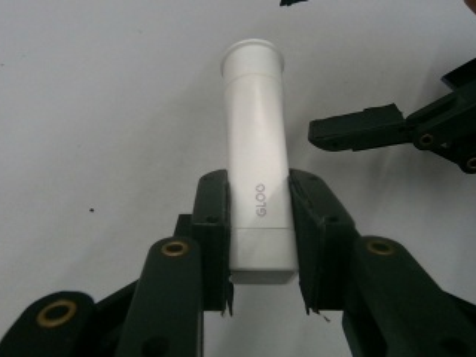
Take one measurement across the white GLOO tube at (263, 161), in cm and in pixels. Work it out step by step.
Actual span ≈ 1.6 cm
Edge pixels: (227, 163), (285, 161)
Apparent span = sqrt((285 - 227)^2 + (163 - 161)^2) = 58 px
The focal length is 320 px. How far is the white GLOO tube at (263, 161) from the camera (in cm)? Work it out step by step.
Distance = focal length * actual span / apparent span = 320 * 1.6 / 58 = 8.8 cm
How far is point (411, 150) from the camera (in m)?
0.195
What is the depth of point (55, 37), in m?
0.231
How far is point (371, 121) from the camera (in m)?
0.144
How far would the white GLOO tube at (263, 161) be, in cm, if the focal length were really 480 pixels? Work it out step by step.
Distance = focal length * actual span / apparent span = 480 * 1.6 / 58 = 13.2 cm
